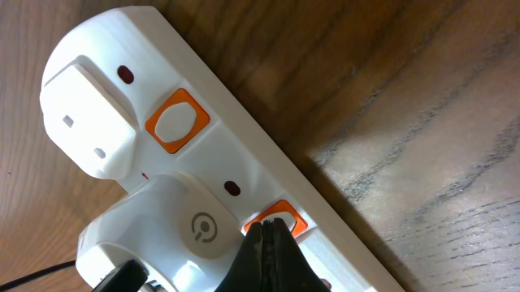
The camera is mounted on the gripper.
**Which side of the orange switch at (177, 121) is the inner side, facing the white plug at (87, 122), in the image, left or right?**
Left

**Going sideways from the right border of the picture to the white plug at (87, 122), would the path cross the orange switch at (177, 121)'s horizontal position?**
Yes

